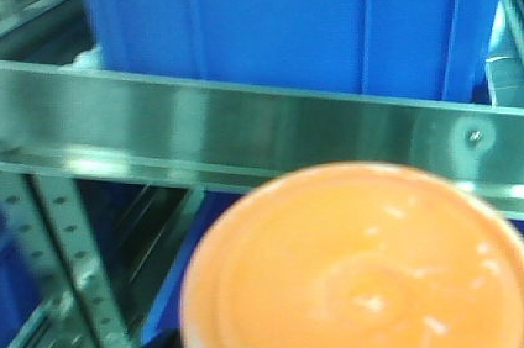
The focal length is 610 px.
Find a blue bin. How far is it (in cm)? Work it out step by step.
Position in the image: (367, 9)
Edges: (89, 12), (493, 12)
Size in pixels = 493 − 89 = 404 px
Physical size ≈ 30.6 cm
Depth = focal length × physical size ÷ size in pixels = 610 × 30.6 ÷ 404 = 46.2 cm
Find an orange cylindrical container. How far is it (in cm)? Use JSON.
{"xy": [367, 311], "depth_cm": 8.2}
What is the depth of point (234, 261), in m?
0.087
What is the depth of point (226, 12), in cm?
46.2
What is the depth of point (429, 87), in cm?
48.5
